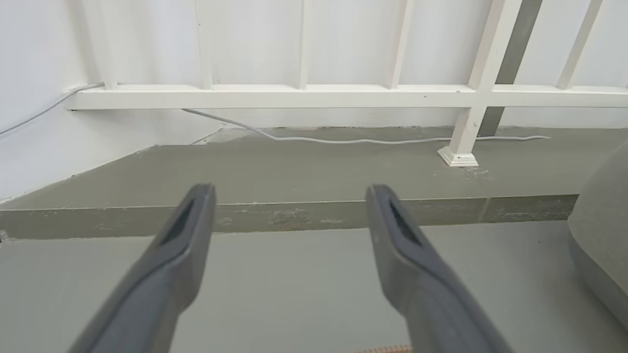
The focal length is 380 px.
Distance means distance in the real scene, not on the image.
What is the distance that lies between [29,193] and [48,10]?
36.2 centimetres

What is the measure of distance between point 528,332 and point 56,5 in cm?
98.1

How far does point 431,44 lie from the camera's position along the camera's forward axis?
3.343ft

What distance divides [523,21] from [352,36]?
1.387ft

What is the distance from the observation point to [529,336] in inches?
25.53

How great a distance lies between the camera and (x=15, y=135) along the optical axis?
2.137ft

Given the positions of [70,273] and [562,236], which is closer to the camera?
[70,273]

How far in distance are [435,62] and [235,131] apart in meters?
0.564

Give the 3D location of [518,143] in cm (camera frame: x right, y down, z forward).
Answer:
(54.6, -8.8, 107.5)

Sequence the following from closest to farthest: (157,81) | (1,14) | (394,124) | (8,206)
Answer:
(1,14) → (8,206) → (157,81) → (394,124)

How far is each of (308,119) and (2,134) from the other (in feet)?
2.348

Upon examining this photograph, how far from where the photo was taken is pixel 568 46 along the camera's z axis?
1.040 m

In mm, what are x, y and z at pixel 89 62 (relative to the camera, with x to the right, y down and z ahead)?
(-440, -225, 704)

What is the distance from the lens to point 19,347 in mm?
538

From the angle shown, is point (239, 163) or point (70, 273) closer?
point (70, 273)

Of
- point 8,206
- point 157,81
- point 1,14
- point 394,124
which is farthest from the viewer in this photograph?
point 394,124

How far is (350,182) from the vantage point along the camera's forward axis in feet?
2.784

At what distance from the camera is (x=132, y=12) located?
73.9cm

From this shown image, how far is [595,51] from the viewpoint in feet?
3.126

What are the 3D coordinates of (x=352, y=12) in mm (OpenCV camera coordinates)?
(90, -397, 931)

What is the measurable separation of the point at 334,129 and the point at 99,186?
61.2 centimetres

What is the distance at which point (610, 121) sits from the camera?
47.51 inches

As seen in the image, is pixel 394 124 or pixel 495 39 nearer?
pixel 495 39
